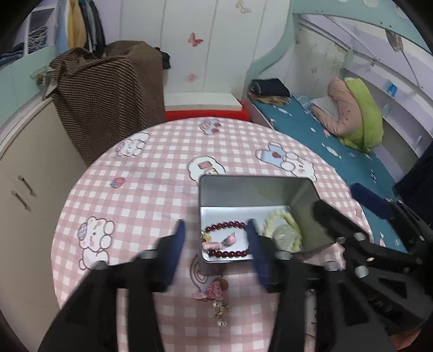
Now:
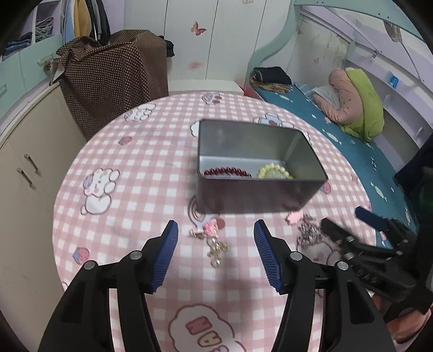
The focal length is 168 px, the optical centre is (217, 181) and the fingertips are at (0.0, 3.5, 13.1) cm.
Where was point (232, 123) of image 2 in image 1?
[234, 177]
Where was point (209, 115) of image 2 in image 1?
[207, 149]
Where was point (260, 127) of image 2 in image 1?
[265, 178]
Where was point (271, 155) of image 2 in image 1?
[276, 201]
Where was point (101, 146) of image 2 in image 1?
[92, 187]
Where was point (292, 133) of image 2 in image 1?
[299, 182]
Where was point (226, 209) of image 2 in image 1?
[230, 269]
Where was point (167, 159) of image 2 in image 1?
[164, 209]
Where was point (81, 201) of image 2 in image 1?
[78, 254]
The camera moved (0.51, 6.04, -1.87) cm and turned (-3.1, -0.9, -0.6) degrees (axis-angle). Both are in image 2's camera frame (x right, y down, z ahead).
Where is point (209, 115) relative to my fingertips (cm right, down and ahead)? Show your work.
Same point in image 1: (207, 149)
Lens distortion: too large to triangulate
Estimated depth ≈ 33.4 cm
Right of the camera ≈ -1.8 cm
Down from the camera ≈ -14.0 cm
Offset = (right, down, depth) - fingertips = (-1.8, -14.0, 33.4) - (0.0, 3.5, 13.1) = (-1.8, -17.5, 20.3) cm
Would closing now pinch that exact spot? no
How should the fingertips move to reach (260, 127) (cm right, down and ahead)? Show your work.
Same point in image 1: (265, 178)
Lens distortion: too large to triangulate
Estimated depth ≈ 21.4 cm
Right of the camera ≈ 5.9 cm
Down from the camera ≈ -7.4 cm
Offset = (right, down, depth) - fingertips = (5.9, -7.4, 21.4) - (0.0, 3.5, 13.1) = (5.9, -10.9, 8.3) cm
Would closing now pinch that exact spot? no
